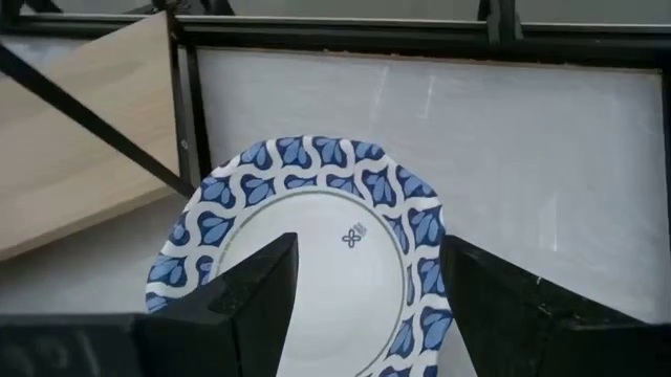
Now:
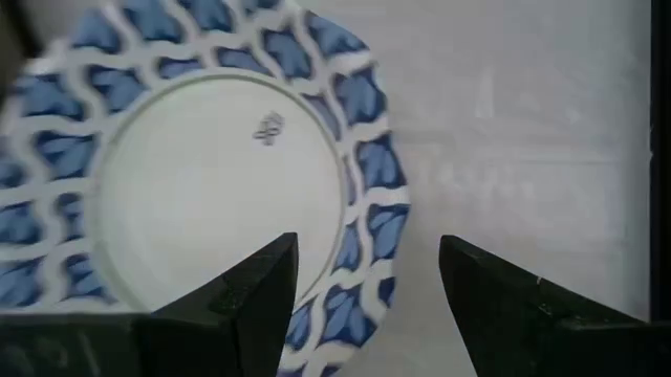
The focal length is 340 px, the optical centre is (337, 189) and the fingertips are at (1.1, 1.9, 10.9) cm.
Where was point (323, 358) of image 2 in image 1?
out of view
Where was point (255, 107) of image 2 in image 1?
[346, 217]
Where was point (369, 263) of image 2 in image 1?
[418, 352]
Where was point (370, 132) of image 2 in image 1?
[431, 253]
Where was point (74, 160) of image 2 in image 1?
[216, 234]
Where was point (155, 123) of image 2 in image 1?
[273, 216]
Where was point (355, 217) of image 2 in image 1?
[411, 315]
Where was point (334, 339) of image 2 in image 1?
out of view
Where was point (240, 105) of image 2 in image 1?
[336, 214]
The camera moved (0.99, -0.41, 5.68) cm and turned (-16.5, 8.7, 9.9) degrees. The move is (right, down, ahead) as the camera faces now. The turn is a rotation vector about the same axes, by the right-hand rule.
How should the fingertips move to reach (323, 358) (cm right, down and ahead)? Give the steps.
Same point in image 1: out of view, so can't triangulate
Estimated depth ≈ 11.3 cm
Right of the camera = (x - centre x) · depth / focal length = (323 - 337) · 11.3 / 340 = -0.5 cm
Down from the camera = (y - centre y) · depth / focal length = (358 - 189) · 11.3 / 340 = 5.6 cm
From the fingertips = (right, down, depth) - fingertips = (-0.5, 5.6, 11.3) - (1.1, 1.9, 10.9) = (-1.6, 3.7, 0.4) cm
Between the fingers? no
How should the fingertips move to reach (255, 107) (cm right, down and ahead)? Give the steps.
Same point in image 1: (346, 217)
Lens distortion: small
With the camera's turn undone = (346, 217) rotated by (16.5, -8.7, -9.9) degrees = (290, 121)
Shift in x = 290 - 255 = 35 px
Pixels from centre = 290 - 337 = -47 px
Depth = (focal length · move right - pixels from centre · move ahead) / shift = (340 · 0.99 - (-47) · 5.68) / 35 = (336.6 - (-266.96)) / 35 = 603.56 / 35 = 17.2 cm
Right of the camera = (x - centre x) · depth / focal length = (255 - 337) · 17.2 / 340 = -4.1 cm
Down from the camera = (y - centre y) · depth / focal length = (107 - 189) · 17.2 / 340 = -4.1 cm
From the fingertips = (right, down, depth) - fingertips = (-4.1, -4.1, 17.2) - (1.1, 1.9, 10.9) = (-5.2, -6.0, 6.3) cm
Between the fingers? no
